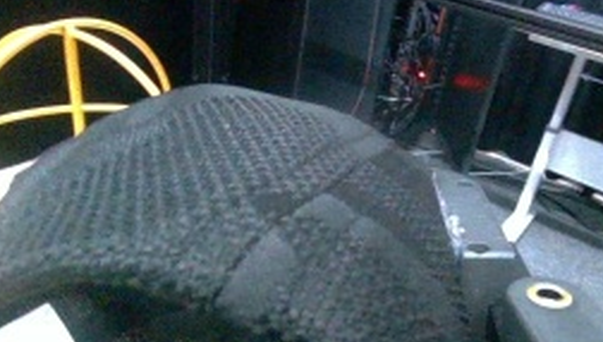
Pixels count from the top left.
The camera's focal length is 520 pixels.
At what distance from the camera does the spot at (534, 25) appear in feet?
~3.4 ft
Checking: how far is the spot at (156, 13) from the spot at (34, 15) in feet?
~1.1 ft
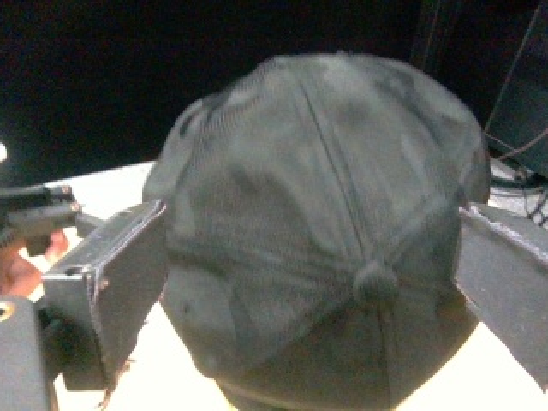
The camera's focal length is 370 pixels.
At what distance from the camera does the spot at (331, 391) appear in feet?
~0.4 ft
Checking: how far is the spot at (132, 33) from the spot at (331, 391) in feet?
~3.4 ft
